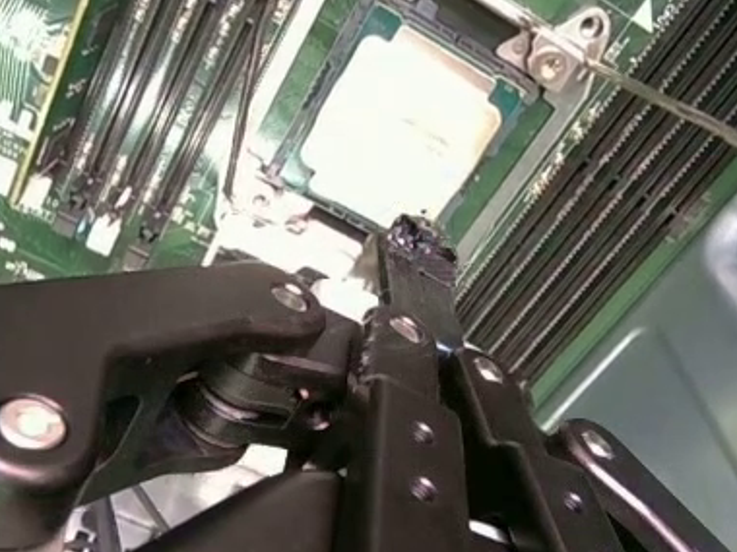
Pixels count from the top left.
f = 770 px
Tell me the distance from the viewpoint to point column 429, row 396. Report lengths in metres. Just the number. 0.108
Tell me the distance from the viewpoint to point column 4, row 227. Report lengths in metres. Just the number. 0.226
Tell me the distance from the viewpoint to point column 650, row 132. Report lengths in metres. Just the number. 0.206
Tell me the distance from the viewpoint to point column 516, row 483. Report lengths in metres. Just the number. 0.097
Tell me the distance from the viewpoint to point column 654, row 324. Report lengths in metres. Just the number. 0.226
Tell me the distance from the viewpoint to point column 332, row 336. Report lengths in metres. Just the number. 0.124
